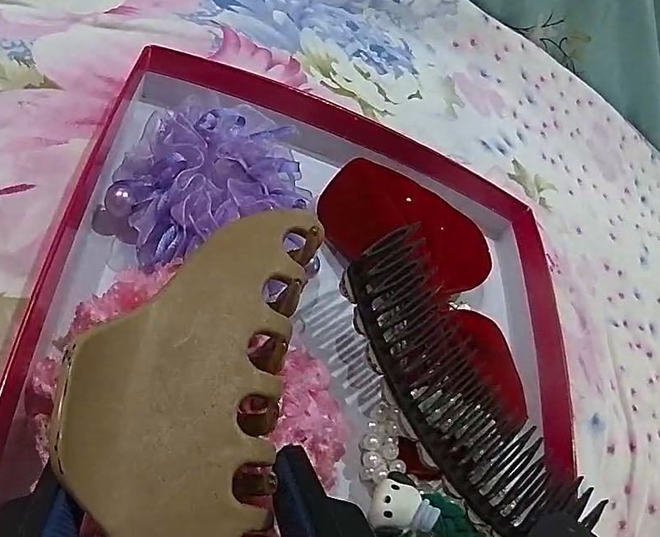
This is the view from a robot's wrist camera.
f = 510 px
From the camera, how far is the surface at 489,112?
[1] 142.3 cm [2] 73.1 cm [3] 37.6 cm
[3]
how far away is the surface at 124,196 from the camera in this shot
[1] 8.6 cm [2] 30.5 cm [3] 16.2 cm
[3]
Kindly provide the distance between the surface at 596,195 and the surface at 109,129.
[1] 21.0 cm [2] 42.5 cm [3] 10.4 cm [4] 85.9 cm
[2]
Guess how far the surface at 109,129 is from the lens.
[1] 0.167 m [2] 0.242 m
[1]
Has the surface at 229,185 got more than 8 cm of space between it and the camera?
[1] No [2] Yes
[2]
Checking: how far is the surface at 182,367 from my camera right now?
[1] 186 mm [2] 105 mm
[2]
